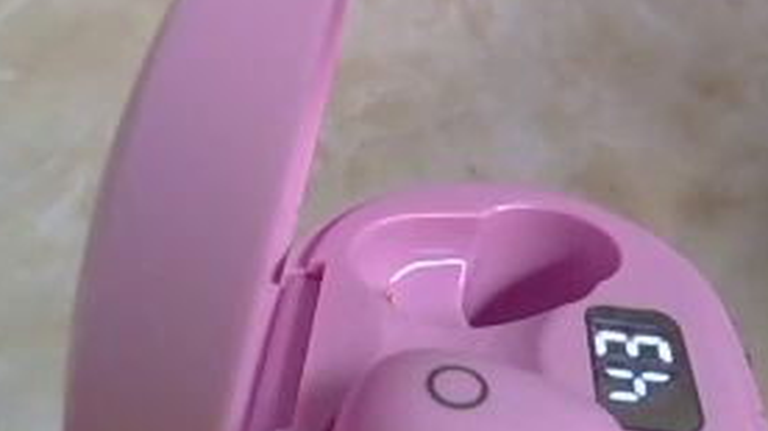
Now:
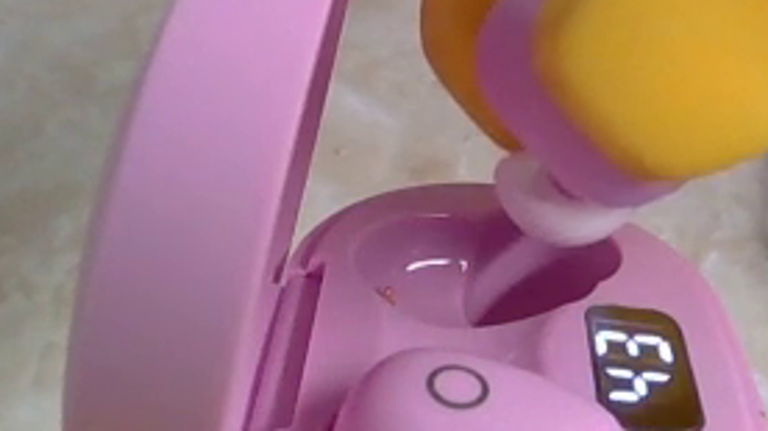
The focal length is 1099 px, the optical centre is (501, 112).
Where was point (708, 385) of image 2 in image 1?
on the gripper
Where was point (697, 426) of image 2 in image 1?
on the gripper
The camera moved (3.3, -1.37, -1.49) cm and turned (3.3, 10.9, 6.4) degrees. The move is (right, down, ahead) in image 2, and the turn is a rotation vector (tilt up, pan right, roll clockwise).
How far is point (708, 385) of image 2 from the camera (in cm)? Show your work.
In image 1: it moves with the camera, so can't triangulate
Estimated depth ≈ 8.6 cm
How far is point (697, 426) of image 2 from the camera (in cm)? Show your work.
In image 1: it moves with the camera, so can't triangulate
Estimated depth ≈ 8.2 cm
